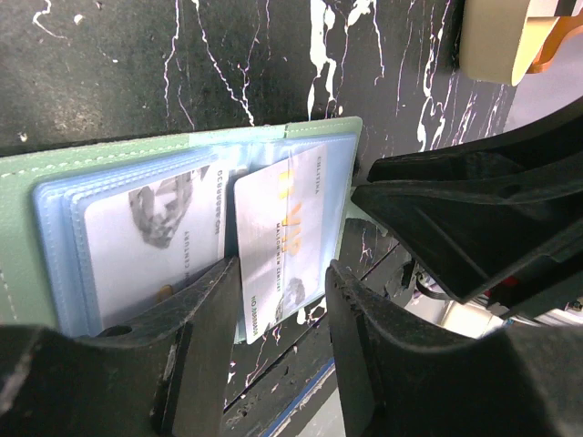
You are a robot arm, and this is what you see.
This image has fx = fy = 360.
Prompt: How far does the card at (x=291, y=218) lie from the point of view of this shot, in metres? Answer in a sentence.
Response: Along the camera's viewing axis, the card at (x=291, y=218) is 0.162 m out.

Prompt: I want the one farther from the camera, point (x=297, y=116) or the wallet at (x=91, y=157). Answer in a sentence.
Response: Between point (x=297, y=116) and the wallet at (x=91, y=157), the one lying at greater depth is point (x=297, y=116).

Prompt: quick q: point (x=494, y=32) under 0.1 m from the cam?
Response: Nope.

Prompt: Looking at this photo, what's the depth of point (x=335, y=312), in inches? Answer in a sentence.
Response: Point (x=335, y=312) lies at roughly 4.6 in from the camera.

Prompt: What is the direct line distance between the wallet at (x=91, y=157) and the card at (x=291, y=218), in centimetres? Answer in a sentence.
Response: As the crow flies, the wallet at (x=91, y=157) to the card at (x=291, y=218) is 9.0 cm.

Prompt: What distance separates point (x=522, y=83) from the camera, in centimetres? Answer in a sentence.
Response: The z-distance from the camera to point (x=522, y=83) is 57.3 cm.

